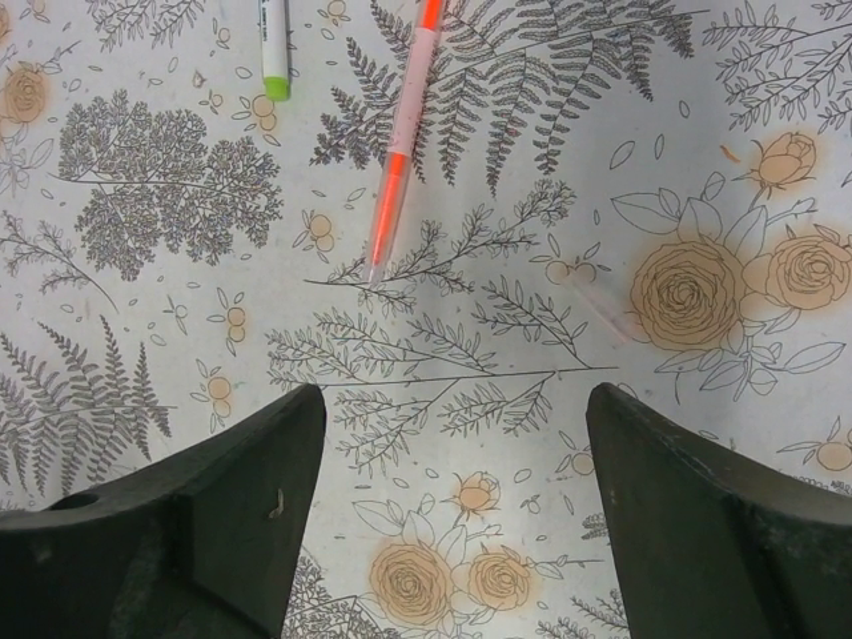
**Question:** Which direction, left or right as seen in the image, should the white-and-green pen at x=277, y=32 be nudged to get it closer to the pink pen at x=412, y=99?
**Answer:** Right

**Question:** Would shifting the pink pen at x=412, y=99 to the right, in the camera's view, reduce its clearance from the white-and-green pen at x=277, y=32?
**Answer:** No

